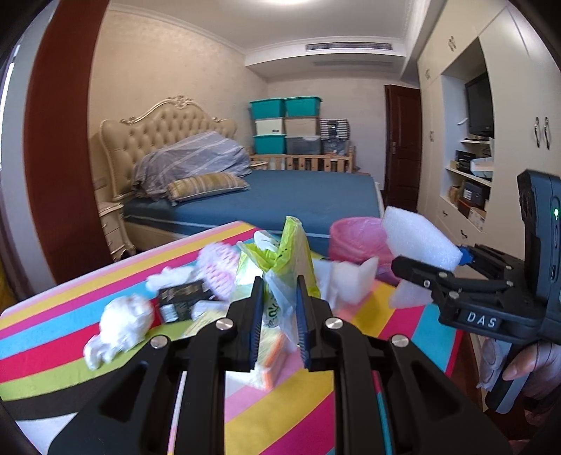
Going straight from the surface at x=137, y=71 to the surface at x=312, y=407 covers 2.61 m.
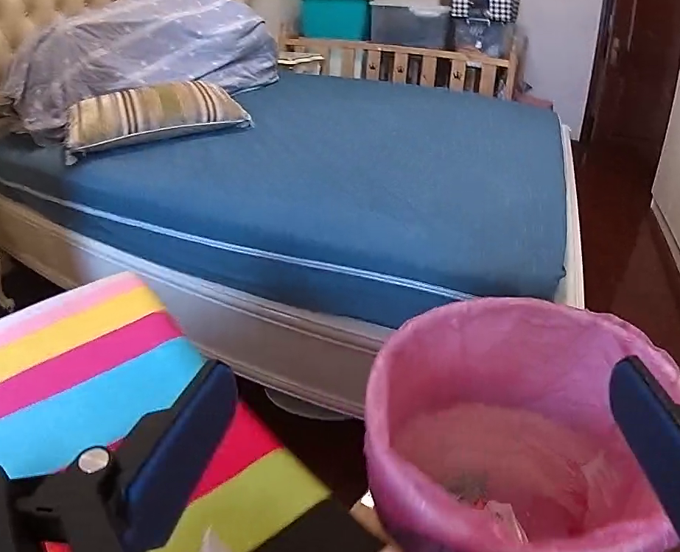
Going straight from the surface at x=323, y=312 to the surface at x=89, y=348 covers 0.55 m.
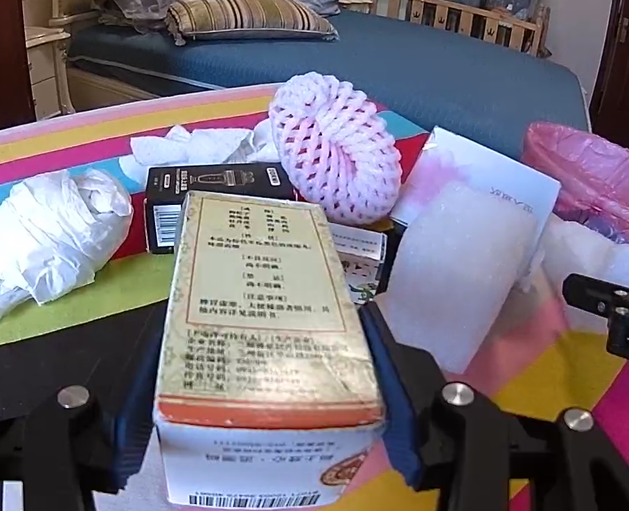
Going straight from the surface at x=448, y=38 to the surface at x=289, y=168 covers 1.93 m.
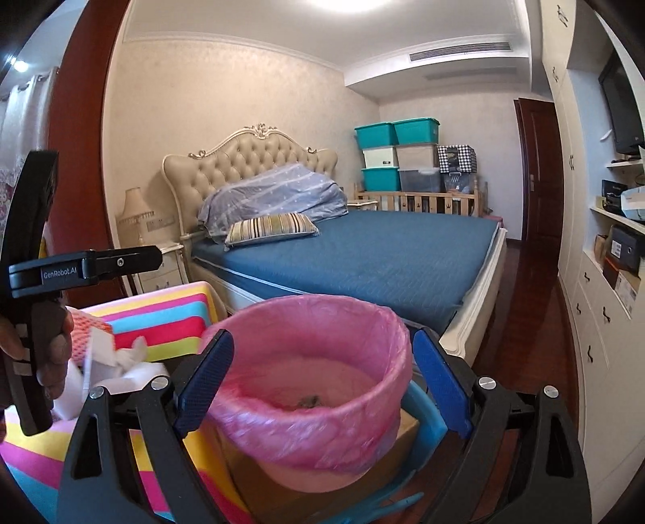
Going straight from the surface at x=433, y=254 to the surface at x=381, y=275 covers 0.31 m.
